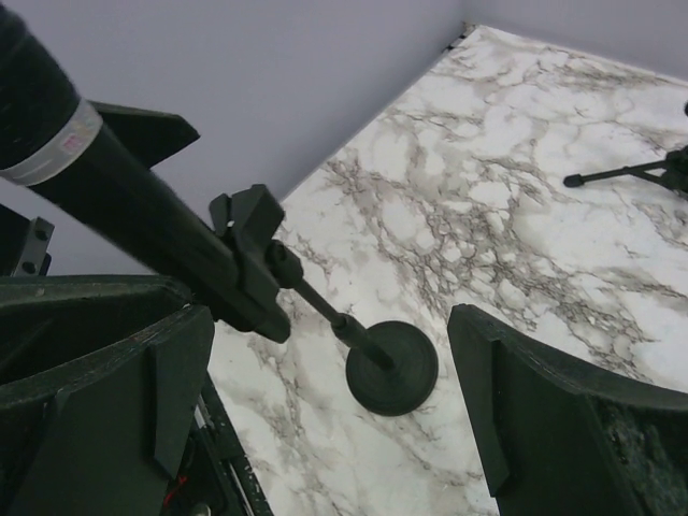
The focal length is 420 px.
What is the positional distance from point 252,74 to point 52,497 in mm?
627

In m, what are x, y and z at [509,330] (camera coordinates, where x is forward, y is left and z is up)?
(0.112, -0.043, -0.019)

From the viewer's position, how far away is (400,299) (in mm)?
533

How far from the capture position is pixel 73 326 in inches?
5.15

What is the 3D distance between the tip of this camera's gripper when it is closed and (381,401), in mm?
353

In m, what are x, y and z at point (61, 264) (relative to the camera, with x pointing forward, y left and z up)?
(0.617, 0.421, -0.007)

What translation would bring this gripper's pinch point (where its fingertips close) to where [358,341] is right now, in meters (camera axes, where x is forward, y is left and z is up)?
(0.262, -0.017, -0.059)

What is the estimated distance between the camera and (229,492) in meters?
0.503

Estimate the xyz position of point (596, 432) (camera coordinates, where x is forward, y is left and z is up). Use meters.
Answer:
(0.063, -0.038, -0.026)

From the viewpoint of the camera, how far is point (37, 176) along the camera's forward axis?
0.443 ft

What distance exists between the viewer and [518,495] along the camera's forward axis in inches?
3.64

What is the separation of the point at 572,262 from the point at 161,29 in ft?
1.842

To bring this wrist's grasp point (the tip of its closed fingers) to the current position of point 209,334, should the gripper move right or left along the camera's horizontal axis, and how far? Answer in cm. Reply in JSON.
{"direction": "left", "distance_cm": 4.2}

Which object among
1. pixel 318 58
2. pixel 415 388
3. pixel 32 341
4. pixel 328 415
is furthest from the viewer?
pixel 318 58

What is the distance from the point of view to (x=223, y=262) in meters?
0.204

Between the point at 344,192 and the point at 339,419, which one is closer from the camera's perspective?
the point at 339,419

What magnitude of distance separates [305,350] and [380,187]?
264mm

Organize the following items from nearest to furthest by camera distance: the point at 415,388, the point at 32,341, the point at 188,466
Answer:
the point at 32,341
the point at 415,388
the point at 188,466

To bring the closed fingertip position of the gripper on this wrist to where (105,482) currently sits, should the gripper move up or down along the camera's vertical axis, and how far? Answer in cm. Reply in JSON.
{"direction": "down", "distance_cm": 2.5}

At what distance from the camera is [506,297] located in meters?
0.479

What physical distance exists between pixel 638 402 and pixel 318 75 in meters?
0.689

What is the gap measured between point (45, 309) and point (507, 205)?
20.12 inches

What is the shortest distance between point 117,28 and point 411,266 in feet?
1.494

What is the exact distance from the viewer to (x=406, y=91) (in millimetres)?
716

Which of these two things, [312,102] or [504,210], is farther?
[312,102]

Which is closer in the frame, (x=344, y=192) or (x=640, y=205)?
(x=640, y=205)

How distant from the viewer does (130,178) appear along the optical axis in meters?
0.155
